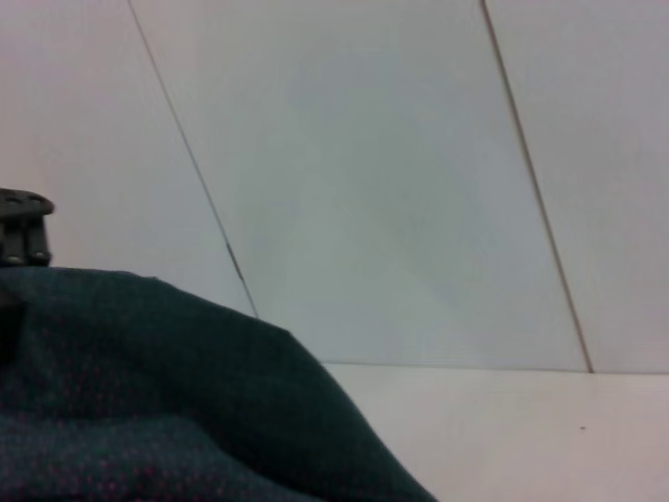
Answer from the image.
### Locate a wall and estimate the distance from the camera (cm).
367,157, 50.3 cm

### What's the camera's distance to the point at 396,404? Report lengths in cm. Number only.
54.0

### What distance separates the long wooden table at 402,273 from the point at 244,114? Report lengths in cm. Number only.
not in this picture

